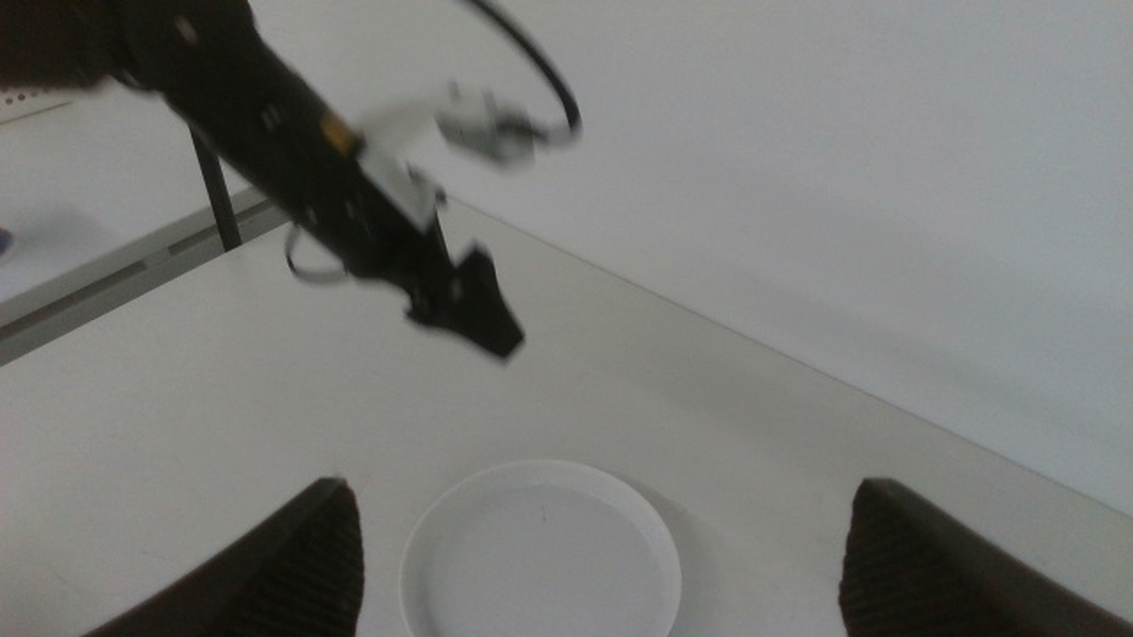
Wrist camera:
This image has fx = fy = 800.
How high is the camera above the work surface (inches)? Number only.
19.8
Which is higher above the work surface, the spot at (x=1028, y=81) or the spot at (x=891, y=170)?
spot at (x=1028, y=81)
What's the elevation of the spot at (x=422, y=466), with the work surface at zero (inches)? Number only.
0.0
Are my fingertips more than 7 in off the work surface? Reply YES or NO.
YES
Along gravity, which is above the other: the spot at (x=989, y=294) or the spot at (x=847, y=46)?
spot at (x=847, y=46)
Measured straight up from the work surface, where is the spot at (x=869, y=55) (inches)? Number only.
10.7
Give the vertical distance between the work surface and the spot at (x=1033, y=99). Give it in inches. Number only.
10.7
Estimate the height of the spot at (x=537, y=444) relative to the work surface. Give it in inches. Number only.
0.0
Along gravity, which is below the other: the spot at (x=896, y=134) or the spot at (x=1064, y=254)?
spot at (x=1064, y=254)
